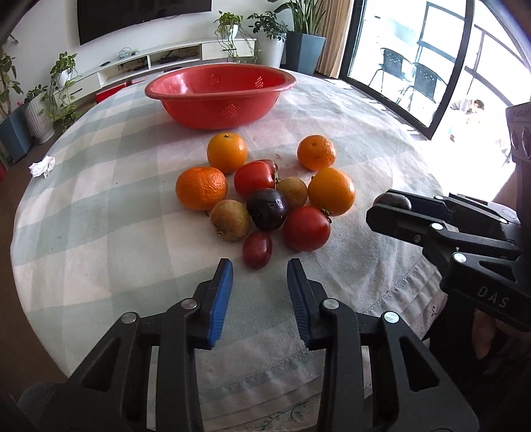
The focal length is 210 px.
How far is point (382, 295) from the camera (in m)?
0.12
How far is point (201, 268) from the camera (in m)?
0.13
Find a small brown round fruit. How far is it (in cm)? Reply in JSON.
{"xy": [229, 216], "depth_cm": 13.2}
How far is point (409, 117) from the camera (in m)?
1.57
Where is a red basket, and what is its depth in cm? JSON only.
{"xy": [222, 95], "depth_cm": 16.3}
